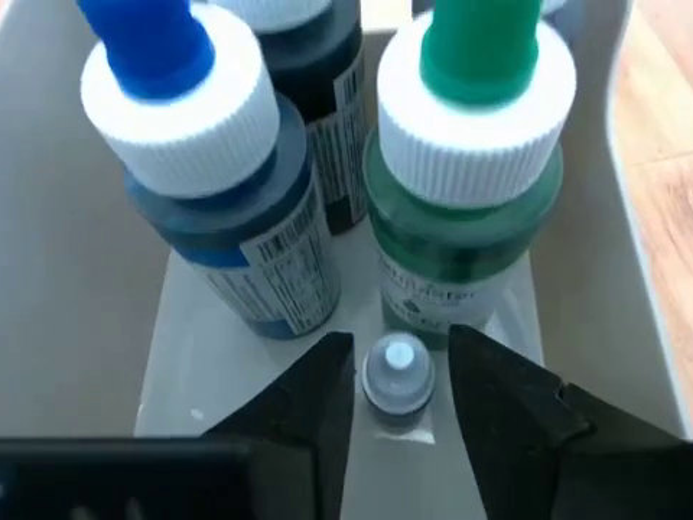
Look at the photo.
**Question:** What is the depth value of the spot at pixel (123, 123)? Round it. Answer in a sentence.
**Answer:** The camera is 7 centimeters from the spot at pixel (123, 123).

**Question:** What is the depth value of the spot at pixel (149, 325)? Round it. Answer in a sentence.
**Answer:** The camera is 15 centimeters from the spot at pixel (149, 325).

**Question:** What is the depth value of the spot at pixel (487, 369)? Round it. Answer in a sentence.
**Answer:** The camera is 8 centimeters from the spot at pixel (487, 369).

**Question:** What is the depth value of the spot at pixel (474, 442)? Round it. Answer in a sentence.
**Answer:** The camera is 9 centimeters from the spot at pixel (474, 442).

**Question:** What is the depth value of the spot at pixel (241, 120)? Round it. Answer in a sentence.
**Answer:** The camera is 7 centimeters from the spot at pixel (241, 120).

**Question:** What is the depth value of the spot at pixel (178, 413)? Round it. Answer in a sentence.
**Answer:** The camera is 14 centimeters from the spot at pixel (178, 413).

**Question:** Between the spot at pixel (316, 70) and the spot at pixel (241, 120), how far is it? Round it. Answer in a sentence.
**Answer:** The distance is about 4 centimeters.

